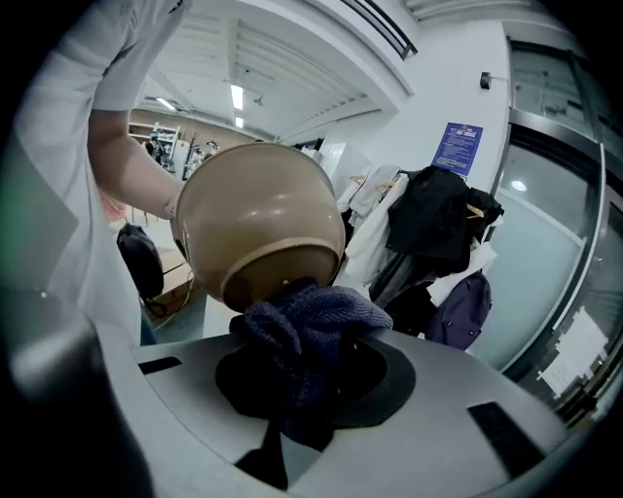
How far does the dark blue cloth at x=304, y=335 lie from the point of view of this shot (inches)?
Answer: approximately 3.1in
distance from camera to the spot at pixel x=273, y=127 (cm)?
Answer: approximately 337.5cm
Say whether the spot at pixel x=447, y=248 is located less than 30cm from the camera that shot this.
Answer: no
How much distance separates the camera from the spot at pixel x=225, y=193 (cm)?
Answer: approximately 6.7cm
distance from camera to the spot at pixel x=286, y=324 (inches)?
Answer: approximately 3.1in
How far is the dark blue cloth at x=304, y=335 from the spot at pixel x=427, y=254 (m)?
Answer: approximately 0.644m
